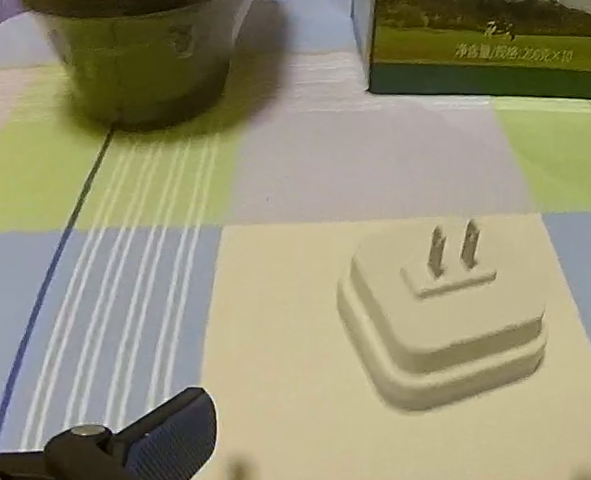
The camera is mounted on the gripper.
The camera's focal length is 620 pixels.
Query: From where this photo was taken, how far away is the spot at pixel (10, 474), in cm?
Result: around 8.7 centimeters
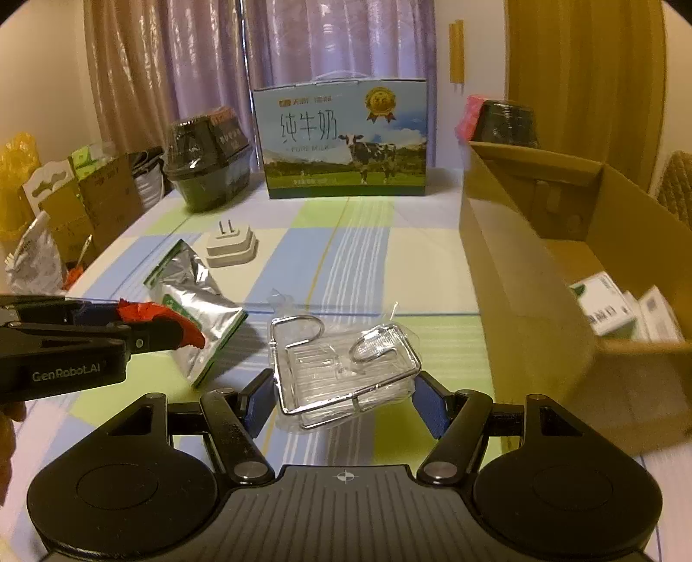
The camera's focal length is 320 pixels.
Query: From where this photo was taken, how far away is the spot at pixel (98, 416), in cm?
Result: around 22.2 centimeters
